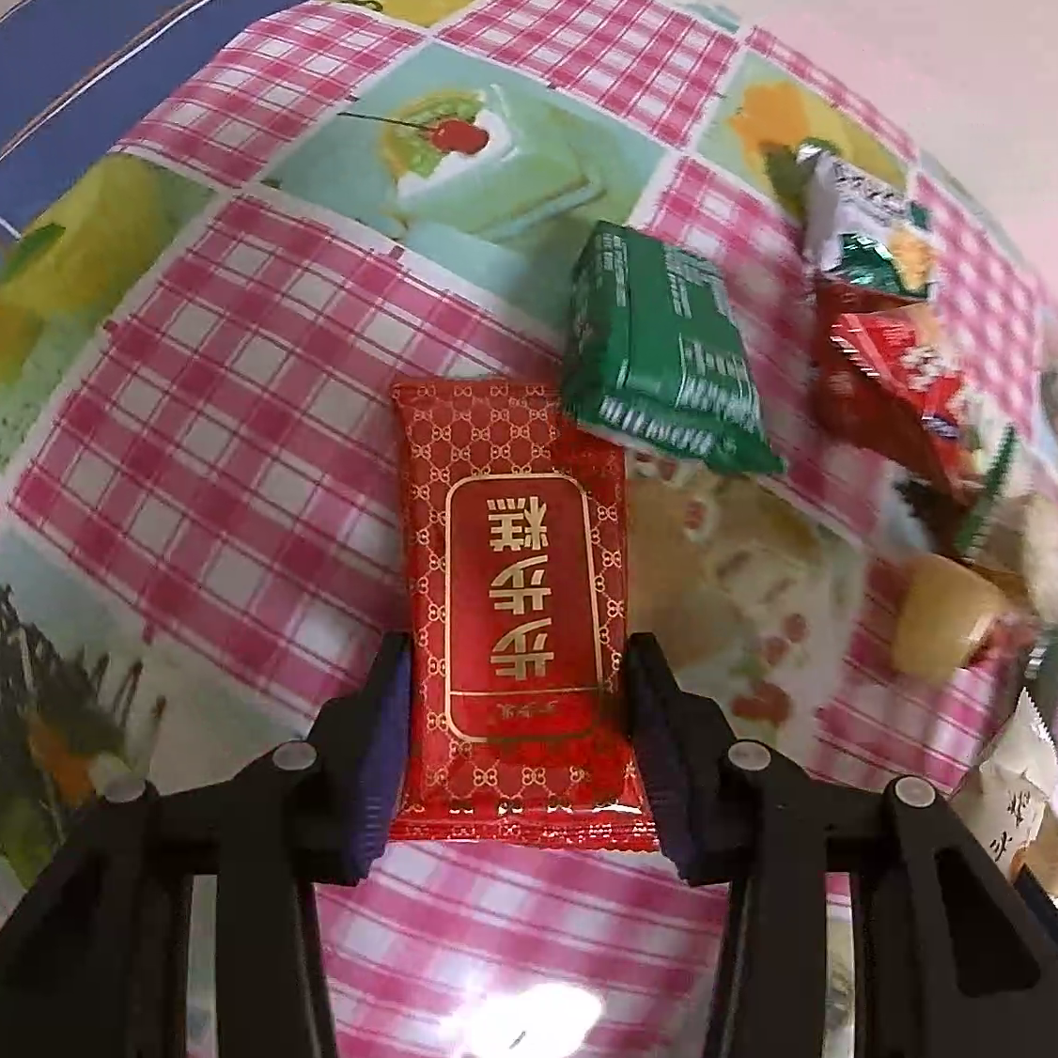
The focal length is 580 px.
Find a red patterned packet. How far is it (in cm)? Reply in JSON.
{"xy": [514, 522], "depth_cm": 12.0}
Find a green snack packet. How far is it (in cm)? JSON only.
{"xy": [655, 362], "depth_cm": 12.1}
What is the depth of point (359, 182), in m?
0.148
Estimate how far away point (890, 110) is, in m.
0.222
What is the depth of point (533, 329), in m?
0.148
